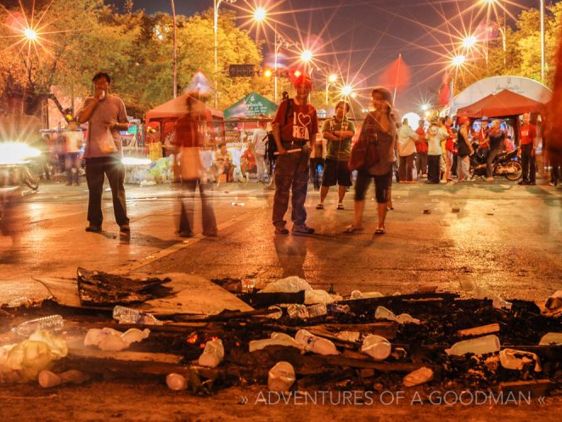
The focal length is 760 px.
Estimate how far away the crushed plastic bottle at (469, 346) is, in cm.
405.5
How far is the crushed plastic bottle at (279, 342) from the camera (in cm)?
411.3
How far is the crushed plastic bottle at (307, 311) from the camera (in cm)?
493.8
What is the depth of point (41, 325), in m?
4.621
